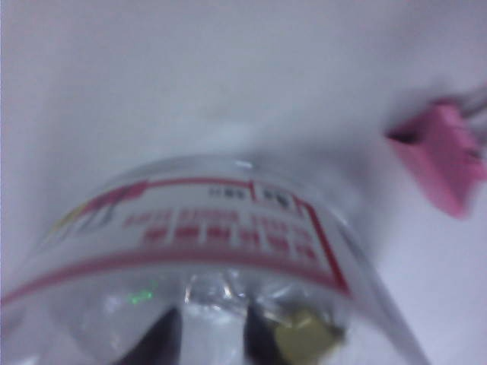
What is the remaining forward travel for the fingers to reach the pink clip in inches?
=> 0.5 inches
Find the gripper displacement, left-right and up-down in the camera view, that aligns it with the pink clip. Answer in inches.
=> right 2.1 inches, up 1.8 inches
